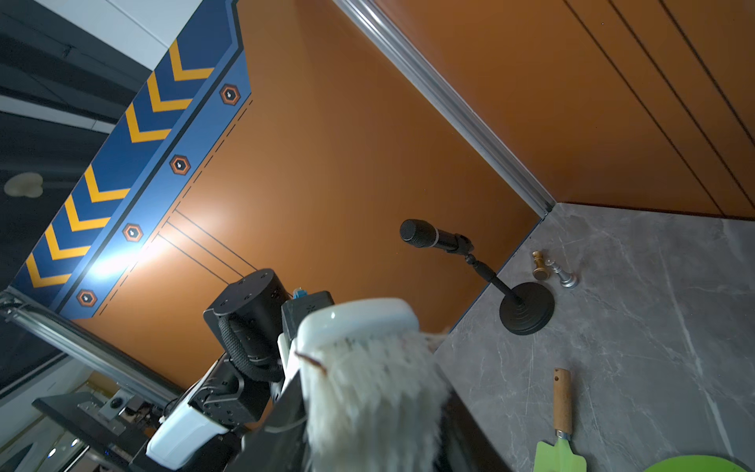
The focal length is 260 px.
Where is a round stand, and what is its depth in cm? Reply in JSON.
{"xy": [525, 318], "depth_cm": 53.6}
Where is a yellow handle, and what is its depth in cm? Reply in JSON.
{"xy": [562, 376], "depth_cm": 40.6}
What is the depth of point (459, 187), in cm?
72.0
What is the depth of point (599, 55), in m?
0.35
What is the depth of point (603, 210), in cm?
56.1
